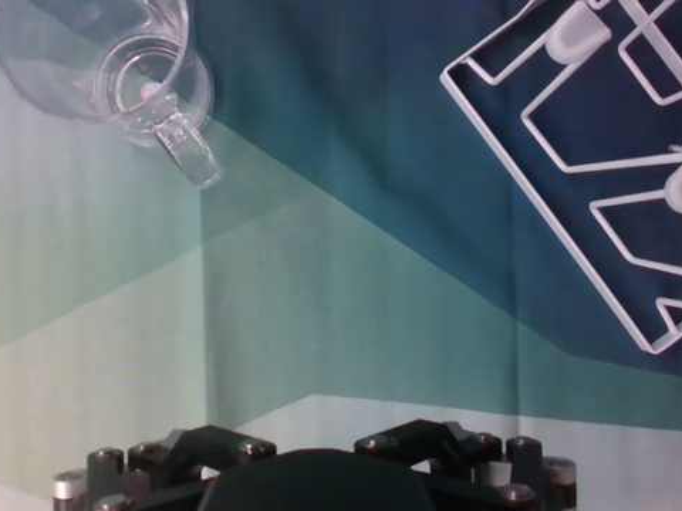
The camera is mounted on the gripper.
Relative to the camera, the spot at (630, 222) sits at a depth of 17.2 inches.
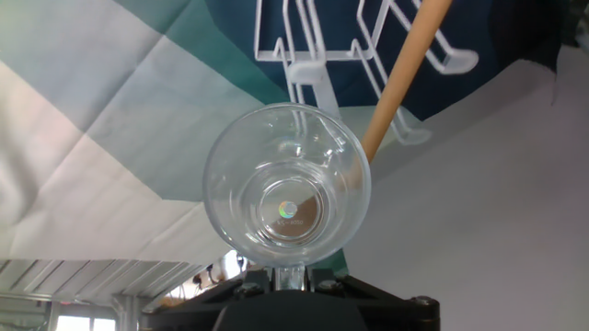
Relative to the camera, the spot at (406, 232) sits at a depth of 31.6 inches.
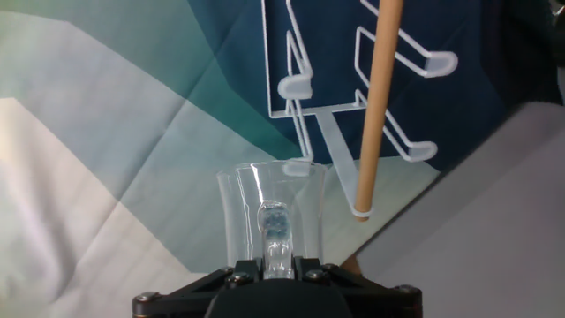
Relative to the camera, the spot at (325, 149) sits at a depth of 20.9 inches.
